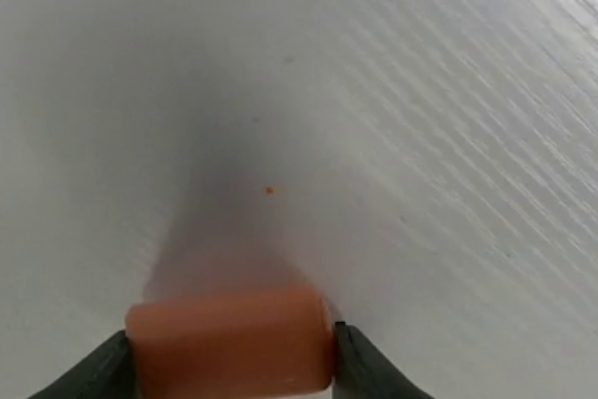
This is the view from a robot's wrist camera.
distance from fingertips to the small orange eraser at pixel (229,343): 0.010 m
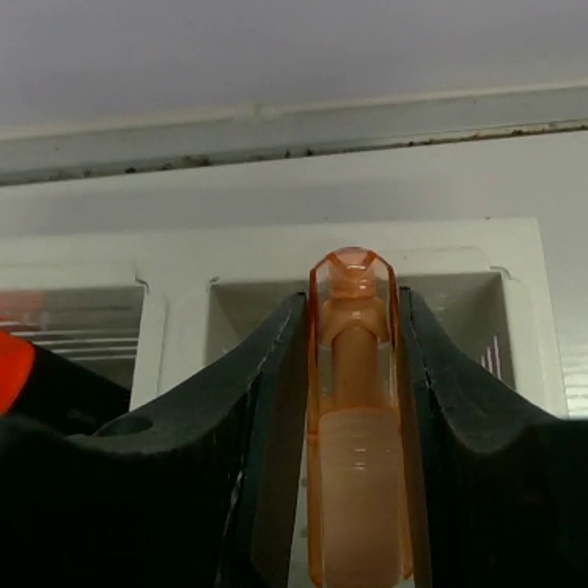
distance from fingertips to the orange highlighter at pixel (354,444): 0.031 m
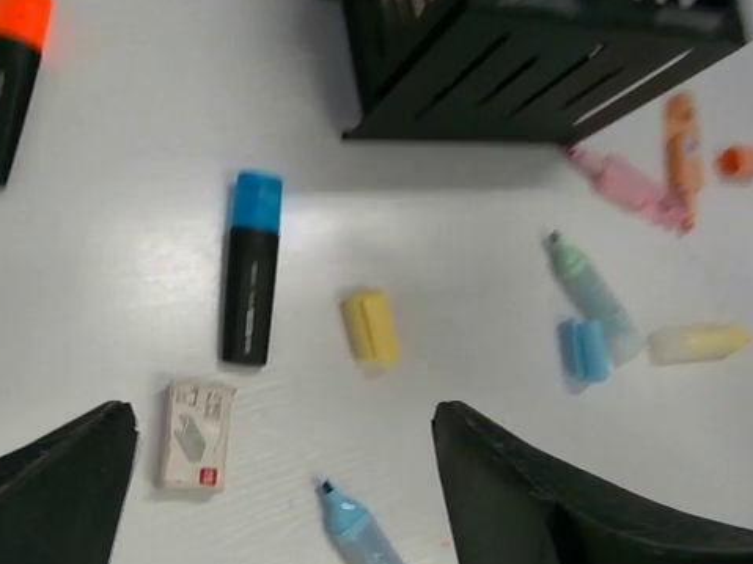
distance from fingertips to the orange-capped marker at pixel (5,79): 0.241 m
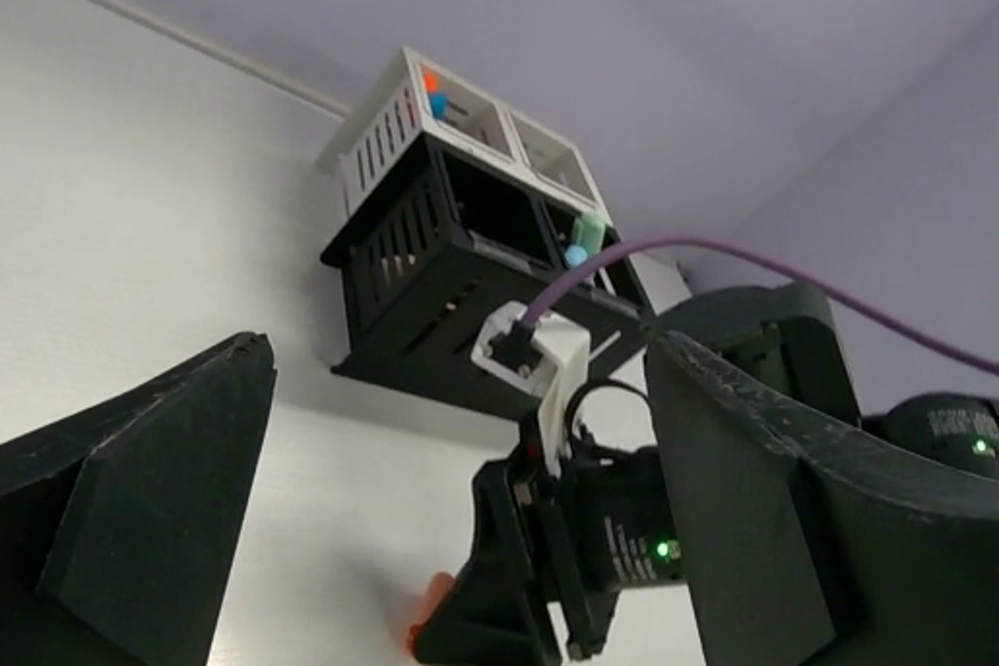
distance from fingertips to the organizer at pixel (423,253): 0.294 m
